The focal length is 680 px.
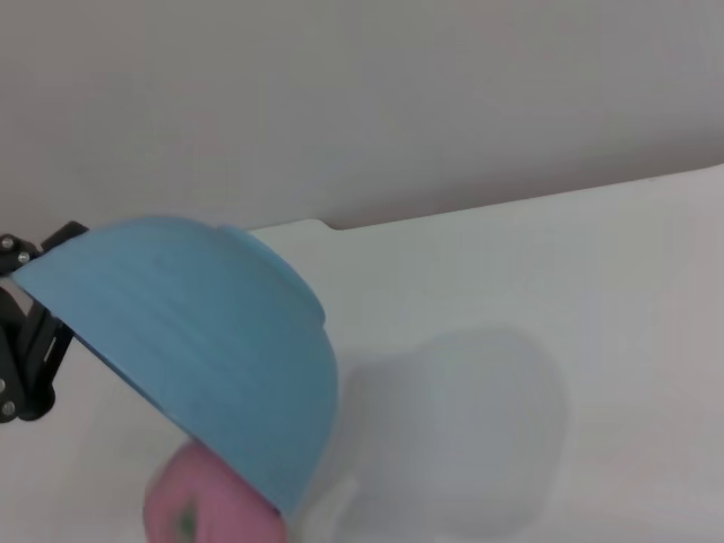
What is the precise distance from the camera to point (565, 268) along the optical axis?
18.32 inches

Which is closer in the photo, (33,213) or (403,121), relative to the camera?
(403,121)

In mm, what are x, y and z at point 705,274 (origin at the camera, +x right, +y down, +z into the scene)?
(200, 1, 412)

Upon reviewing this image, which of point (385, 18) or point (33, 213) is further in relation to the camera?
point (33, 213)

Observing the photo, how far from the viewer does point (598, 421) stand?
381 mm

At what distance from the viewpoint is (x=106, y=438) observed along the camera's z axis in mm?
616

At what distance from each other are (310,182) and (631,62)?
11.62 inches

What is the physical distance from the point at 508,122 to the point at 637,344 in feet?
0.657

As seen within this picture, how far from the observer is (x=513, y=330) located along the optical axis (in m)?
0.451

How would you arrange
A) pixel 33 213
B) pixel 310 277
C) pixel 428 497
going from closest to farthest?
pixel 428 497
pixel 310 277
pixel 33 213

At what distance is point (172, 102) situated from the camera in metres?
0.604

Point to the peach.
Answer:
[209,503]

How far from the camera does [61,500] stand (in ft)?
1.937

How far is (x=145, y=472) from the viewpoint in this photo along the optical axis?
1.812 feet

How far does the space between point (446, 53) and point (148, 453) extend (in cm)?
39.2

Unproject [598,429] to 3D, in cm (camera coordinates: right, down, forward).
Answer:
(12.6, 8.6, 37.8)

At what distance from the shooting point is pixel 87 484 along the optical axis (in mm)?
585

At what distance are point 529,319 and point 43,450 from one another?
490 mm
